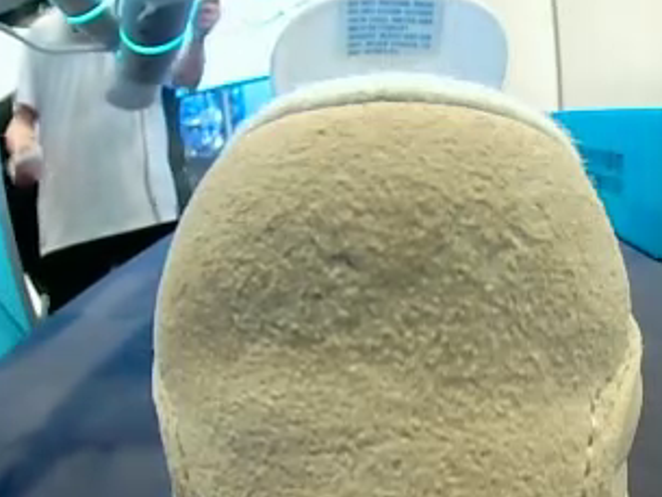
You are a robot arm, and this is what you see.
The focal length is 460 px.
distance from camera to pixel (485, 350) (inches): 2.0
pixel (66, 472) z distance from camera (inches): 7.2
pixel (313, 124) z distance from camera (inches): 2.2
pixel (621, 348) camera range (inches): 2.0
pixel (87, 387) z distance from camera (inches): 10.7
Euclidean pixel (398, 359)–pixel (87, 387) (inches): 11.5
